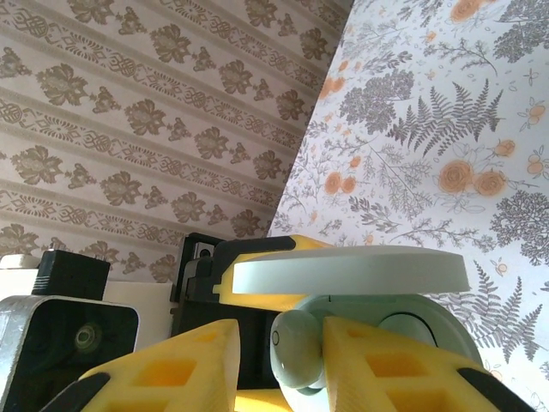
Query: What is the distance between the camera and the whitish earbud at pixel column 296, row 343? Use cm. Digits only.
Result: 8.9
Query: Next: overall length of the whitish earbud at pixel column 296, row 343. Use cm. Digits only.
Result: 2.0
Query: How wide is the whitish earbud at pixel column 296, row 343, so I know how far to open the claw? Use cm. Digits only.
Result: 1.4
